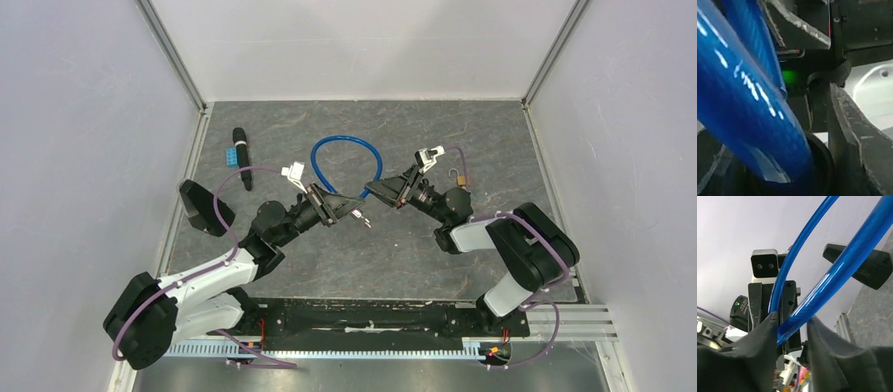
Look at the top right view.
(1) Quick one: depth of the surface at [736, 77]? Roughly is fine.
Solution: Approximately 7cm.
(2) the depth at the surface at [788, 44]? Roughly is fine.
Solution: Approximately 19cm.
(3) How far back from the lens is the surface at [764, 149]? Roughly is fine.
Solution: Approximately 9cm.
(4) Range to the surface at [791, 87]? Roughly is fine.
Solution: Approximately 33cm.
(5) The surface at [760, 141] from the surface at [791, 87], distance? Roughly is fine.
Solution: Approximately 25cm.
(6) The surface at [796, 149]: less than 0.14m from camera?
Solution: Yes.
